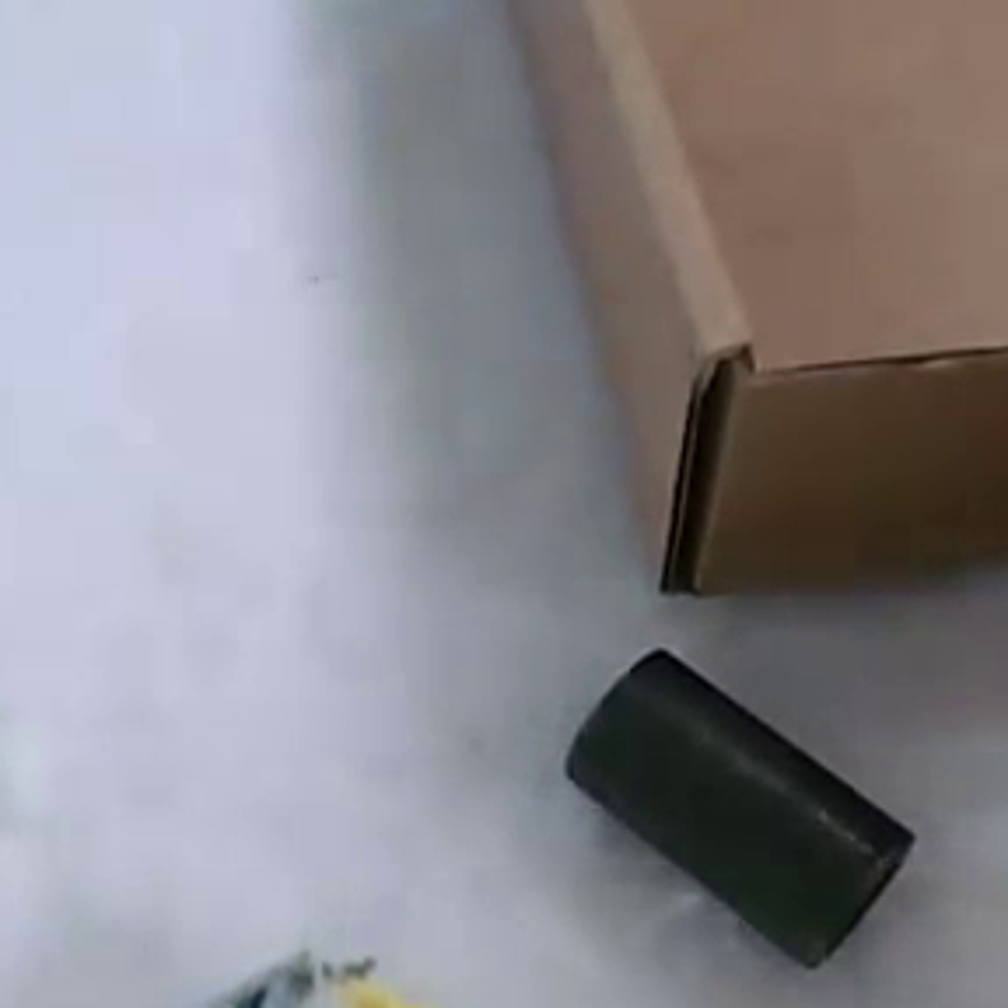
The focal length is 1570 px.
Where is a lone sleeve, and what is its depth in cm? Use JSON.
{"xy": [743, 806], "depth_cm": 17.2}
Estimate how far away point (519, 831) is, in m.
0.189
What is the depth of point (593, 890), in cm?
18.5
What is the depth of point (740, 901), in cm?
17.4
